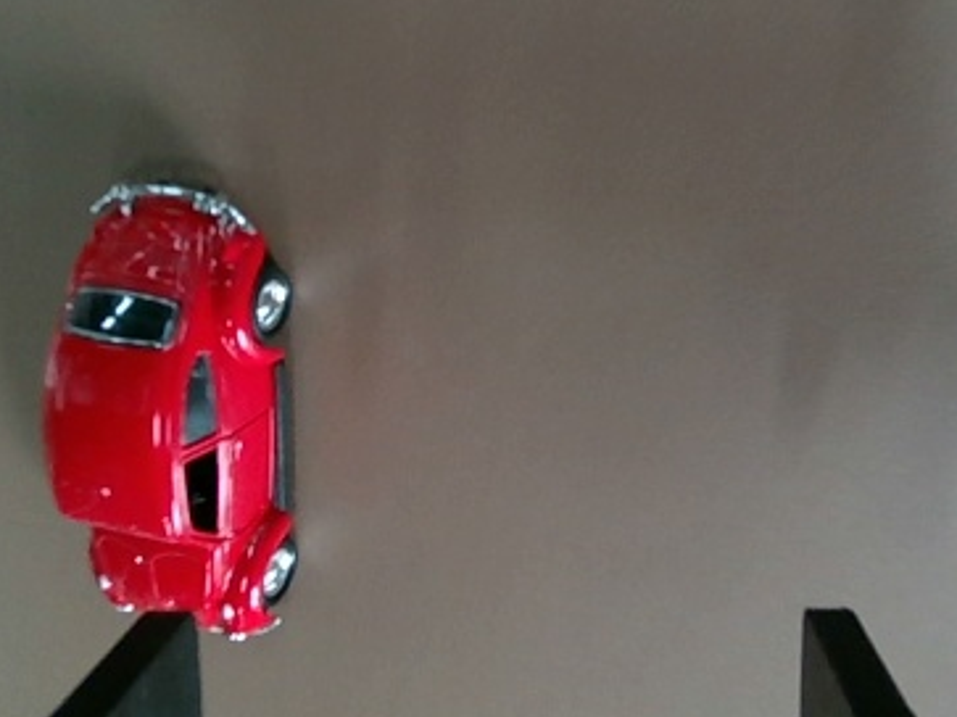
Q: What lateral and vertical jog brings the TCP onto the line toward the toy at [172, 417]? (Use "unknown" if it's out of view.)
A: Left by 7.3 cm; up by 2.1 cm.
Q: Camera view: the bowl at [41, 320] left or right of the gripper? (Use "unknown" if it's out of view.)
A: unknown
